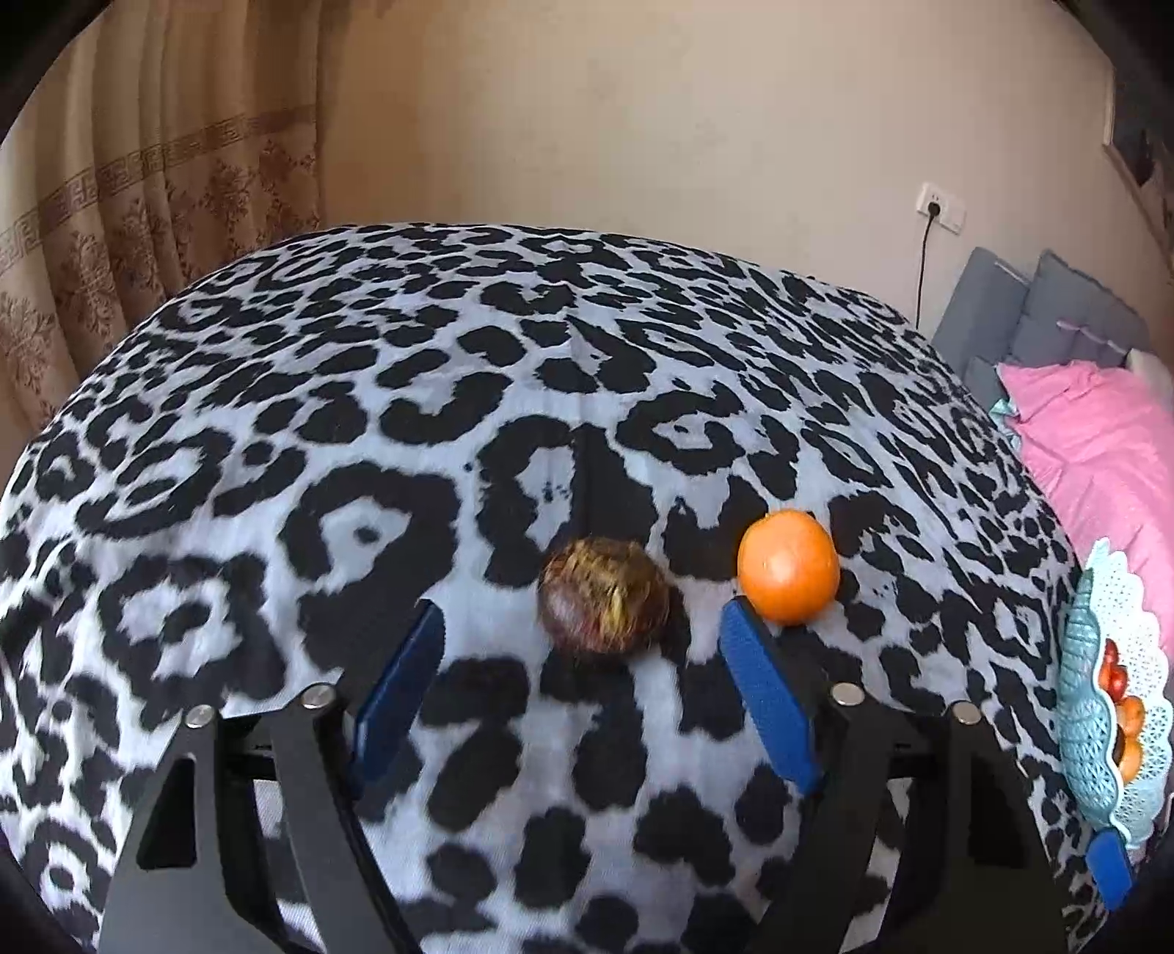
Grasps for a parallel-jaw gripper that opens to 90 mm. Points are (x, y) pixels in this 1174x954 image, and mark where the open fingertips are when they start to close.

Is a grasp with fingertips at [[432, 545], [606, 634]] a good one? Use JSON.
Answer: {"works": false, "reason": "finger_hits_object"}

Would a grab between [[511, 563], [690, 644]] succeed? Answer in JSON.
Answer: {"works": true}

